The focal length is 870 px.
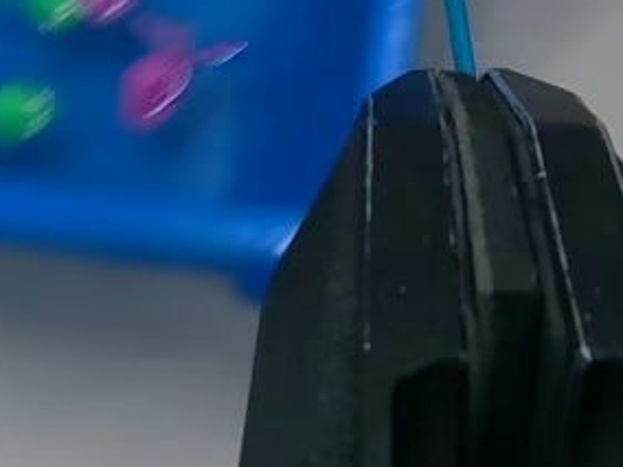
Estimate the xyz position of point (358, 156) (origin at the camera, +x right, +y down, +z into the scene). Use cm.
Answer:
(0.4, -0.6, 7.0)

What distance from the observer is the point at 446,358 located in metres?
0.06

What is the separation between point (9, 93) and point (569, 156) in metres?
0.22

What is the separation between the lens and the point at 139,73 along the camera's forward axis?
9.78 inches

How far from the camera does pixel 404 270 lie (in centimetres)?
6.1

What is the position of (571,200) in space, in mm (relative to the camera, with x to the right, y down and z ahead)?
(20, -3, 64)

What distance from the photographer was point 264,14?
0.25 meters

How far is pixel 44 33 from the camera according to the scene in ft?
0.85

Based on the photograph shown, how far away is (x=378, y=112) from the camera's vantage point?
0.07m

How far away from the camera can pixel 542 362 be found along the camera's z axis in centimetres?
6.0

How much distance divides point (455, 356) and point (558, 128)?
0.02 m

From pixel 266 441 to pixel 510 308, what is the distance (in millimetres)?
19

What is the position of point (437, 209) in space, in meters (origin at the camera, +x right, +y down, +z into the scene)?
(0.009, -0.002, 0.064)

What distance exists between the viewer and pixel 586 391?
5.8 centimetres

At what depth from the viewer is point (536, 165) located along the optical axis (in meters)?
0.07
